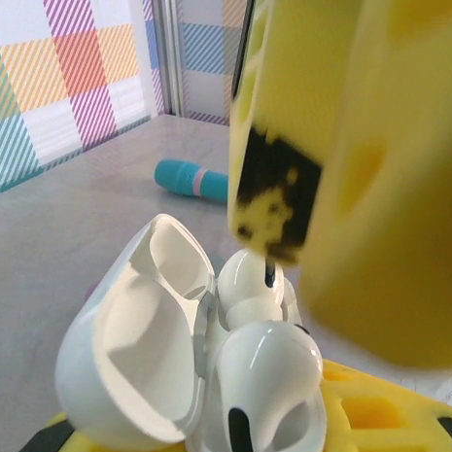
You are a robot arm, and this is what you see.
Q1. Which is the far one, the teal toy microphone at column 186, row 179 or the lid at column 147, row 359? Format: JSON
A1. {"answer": "teal toy microphone"}

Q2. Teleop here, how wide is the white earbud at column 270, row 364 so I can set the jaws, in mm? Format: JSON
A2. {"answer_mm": 15}

